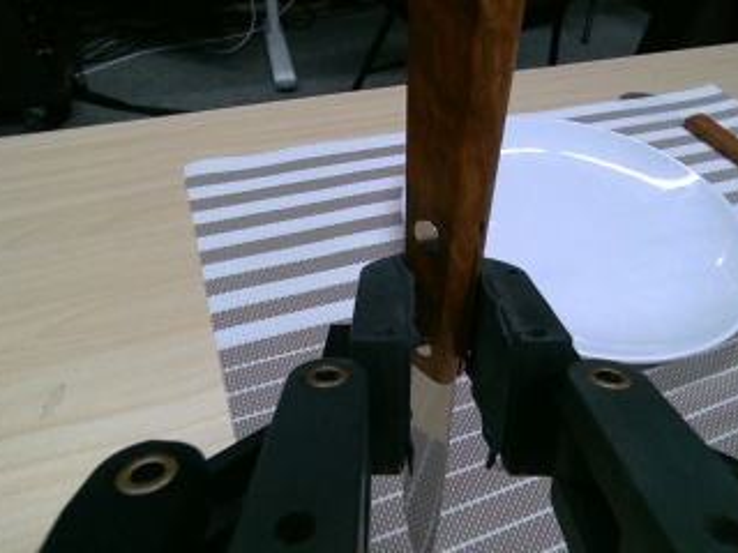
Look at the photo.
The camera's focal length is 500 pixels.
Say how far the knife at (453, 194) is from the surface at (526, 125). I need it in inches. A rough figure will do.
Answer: 12 inches
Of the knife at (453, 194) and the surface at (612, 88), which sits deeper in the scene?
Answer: the surface at (612, 88)
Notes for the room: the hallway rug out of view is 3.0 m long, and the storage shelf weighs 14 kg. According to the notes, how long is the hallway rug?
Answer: 3.0 m
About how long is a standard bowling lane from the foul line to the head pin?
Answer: It is about 18.3 metres, or 60 feet.
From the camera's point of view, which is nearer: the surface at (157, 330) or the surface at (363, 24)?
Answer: the surface at (157, 330)
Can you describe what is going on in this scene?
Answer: A black gripper is holding a knife by its wooden handle, with the blade pointing down. Below it is a light wooden table with a striped placemat and a white plate. Part of another wooden object shows at the right edge, and a dark floor with some cables is visible in the background.
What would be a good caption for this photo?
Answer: A gripper holds a wooden-handled utensil over a table setting.
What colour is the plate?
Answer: The plate is white.
